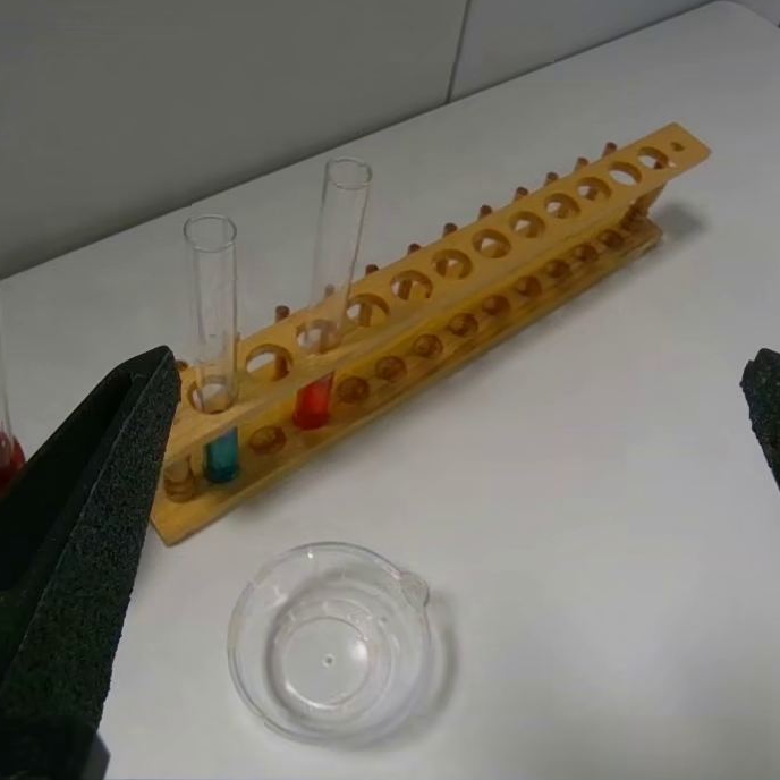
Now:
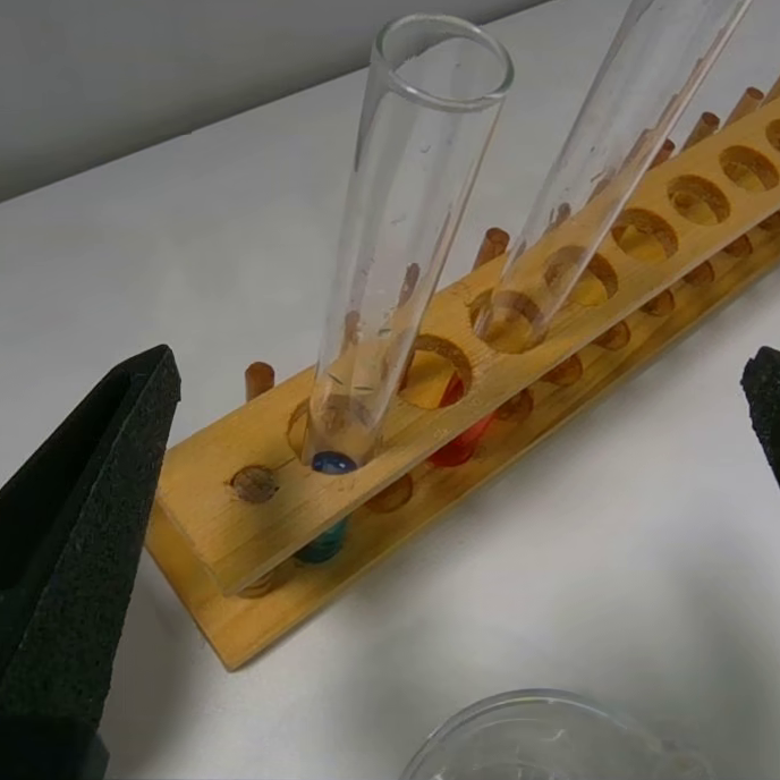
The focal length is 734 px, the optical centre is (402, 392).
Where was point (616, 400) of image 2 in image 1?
[433, 392]
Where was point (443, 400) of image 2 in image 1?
[274, 377]
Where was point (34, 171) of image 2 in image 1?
[55, 243]
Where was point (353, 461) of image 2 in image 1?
[220, 408]
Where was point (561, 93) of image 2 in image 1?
[429, 180]
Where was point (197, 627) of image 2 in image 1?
[149, 521]
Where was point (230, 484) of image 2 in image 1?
hidden
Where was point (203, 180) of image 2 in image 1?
[168, 248]
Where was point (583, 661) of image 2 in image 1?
[386, 546]
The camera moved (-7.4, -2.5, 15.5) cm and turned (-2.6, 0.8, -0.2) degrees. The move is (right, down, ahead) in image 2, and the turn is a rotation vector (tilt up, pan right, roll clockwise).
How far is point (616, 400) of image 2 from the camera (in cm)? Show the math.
In image 1: (433, 392)
Lens distortion: small
With the camera's turn undone = (433, 392) rotated by (2.6, -0.8, 0.2) degrees = (423, 359)
Disparity in x = 423 − 616 = -193 px
Pixels from centre = 423 − 402 = 21 px
Depth = (focal length × move right − pixels from centre × move ahead) / disparity = (734 × (-7.4) − 21 × 15.5) / (-193) = (-5431.6 − 325.5) / (-193) = -5757.1 / (-193) = 29.8 cm
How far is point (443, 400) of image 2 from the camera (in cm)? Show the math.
In image 1: (274, 377)
Lens distortion: small
With the camera's turn undone = (274, 377) rotated by (2.6, -0.8, 0.2) degrees = (263, 343)
Disparity in x = 263 − 443 = -180 px
Pixels from centre = 263 − 402 = -139 px
Depth = (focal length × move right − pixels from centre × move ahead) / disparity = (734 × (-7.4) − (-139) × 15.5) / (-180) = (-5431.6 − (-2154.5)) / (-180) = -3277.1 / (-180) = 18.2 cm
